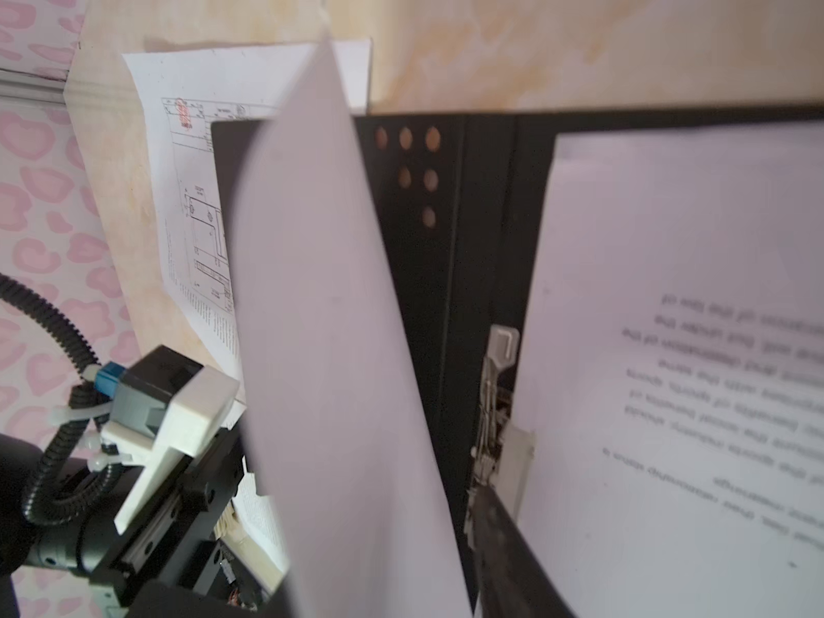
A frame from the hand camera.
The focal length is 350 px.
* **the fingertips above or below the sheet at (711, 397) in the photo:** below
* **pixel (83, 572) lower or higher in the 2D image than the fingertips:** lower
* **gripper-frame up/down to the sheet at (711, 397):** 1.9 centimetres up
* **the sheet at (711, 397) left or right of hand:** right
